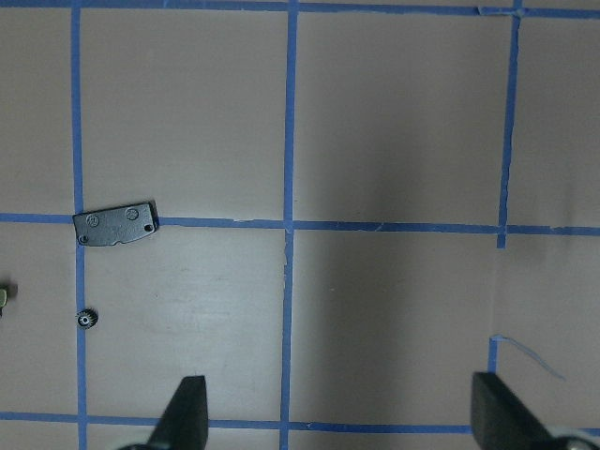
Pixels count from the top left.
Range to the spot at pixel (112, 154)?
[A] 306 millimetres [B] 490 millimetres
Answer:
[B]
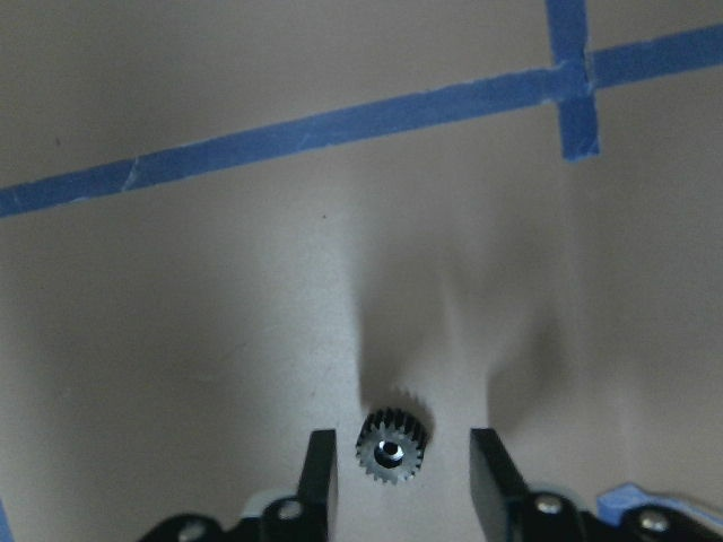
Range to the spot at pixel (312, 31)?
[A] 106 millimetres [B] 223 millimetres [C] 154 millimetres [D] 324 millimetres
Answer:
[C]
